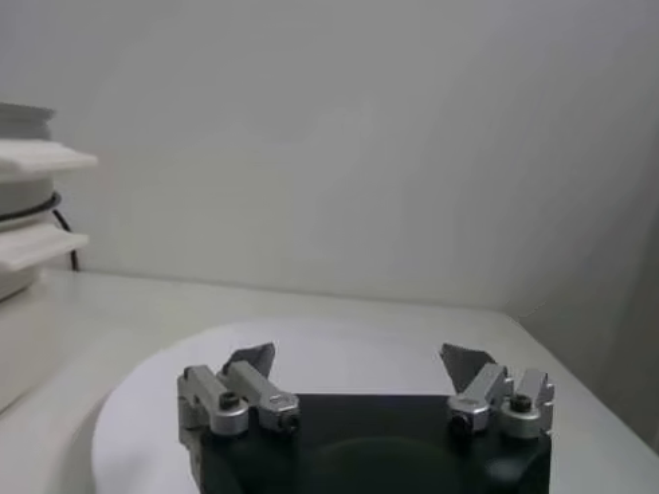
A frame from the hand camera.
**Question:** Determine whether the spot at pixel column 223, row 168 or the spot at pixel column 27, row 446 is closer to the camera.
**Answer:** The spot at pixel column 27, row 446.

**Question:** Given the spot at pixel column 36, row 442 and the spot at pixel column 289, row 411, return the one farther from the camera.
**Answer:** The spot at pixel column 36, row 442.

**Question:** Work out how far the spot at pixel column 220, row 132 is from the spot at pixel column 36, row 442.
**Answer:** 40.5 centimeters.

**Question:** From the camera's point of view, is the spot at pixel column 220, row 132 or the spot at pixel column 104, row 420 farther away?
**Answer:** The spot at pixel column 220, row 132.

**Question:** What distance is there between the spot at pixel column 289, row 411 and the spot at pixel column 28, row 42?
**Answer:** 63.8 centimeters.

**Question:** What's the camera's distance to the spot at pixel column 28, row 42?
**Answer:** 56.1 centimeters.

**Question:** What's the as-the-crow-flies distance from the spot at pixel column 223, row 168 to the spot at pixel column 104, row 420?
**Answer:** 37.8 centimeters.

